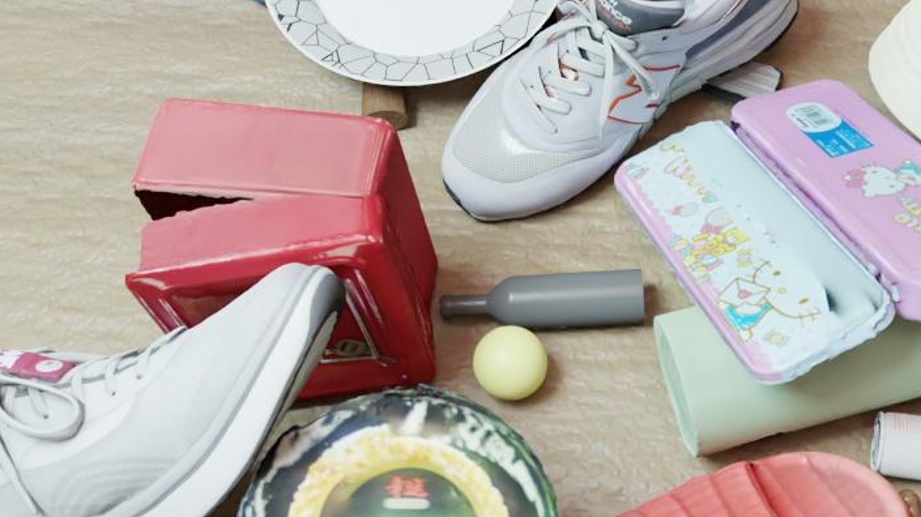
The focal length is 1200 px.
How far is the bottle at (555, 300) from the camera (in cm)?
66.3
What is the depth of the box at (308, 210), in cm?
61.9
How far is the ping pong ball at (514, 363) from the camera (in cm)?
64.4
